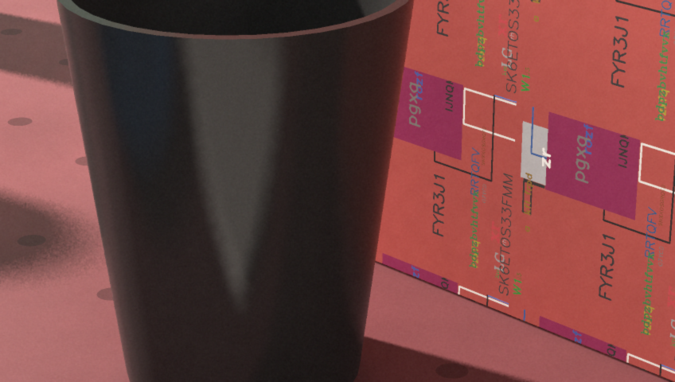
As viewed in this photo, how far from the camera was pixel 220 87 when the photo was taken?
17.98 inches

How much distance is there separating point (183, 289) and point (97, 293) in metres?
0.094

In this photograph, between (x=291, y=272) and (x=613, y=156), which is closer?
(x=291, y=272)

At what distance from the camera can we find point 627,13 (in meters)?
0.500

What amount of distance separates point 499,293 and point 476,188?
3.1 cm

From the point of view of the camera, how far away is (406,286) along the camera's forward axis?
58.0 centimetres

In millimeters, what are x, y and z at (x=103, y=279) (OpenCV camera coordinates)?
(-70, 27, 584)

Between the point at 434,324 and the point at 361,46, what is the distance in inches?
4.64

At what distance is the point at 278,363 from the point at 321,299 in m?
0.020

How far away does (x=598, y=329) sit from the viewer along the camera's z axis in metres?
0.537

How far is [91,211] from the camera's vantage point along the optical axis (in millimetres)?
632

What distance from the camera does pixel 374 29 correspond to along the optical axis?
1.532 ft

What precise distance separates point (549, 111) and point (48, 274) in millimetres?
163

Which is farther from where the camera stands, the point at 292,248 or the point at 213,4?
the point at 213,4

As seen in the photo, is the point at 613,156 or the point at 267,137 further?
the point at 613,156

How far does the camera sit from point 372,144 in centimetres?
48.5

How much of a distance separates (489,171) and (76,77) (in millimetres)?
129

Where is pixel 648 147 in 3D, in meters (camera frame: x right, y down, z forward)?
(0.081, -0.011, 0.507)

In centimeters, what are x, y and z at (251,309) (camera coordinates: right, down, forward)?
(-2.1, 3.0, 48.8)

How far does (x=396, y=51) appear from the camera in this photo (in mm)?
481

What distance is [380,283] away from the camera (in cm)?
58.1
